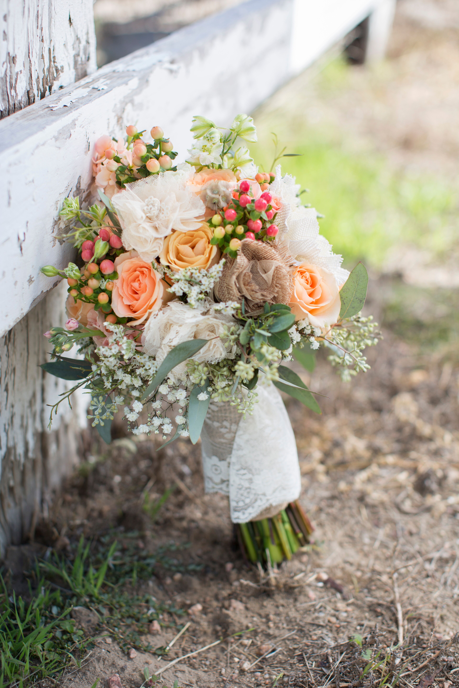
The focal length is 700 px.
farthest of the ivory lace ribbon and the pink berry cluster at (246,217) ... The ivory lace ribbon
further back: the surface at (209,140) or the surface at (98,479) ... The surface at (98,479)
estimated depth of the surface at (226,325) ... 65 cm
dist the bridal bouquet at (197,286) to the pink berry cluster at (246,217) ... 8 cm
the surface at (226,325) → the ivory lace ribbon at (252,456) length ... 19 cm
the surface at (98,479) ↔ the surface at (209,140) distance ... 51 cm
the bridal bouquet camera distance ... 64 cm
